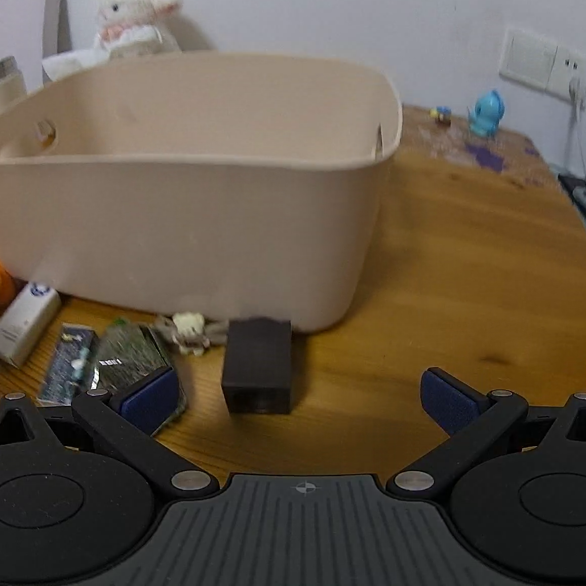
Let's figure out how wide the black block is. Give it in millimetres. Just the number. 32
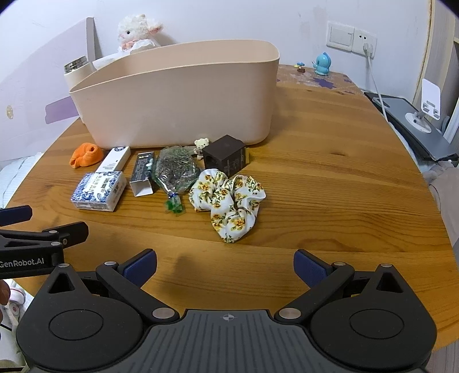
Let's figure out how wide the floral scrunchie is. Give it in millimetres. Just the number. 51
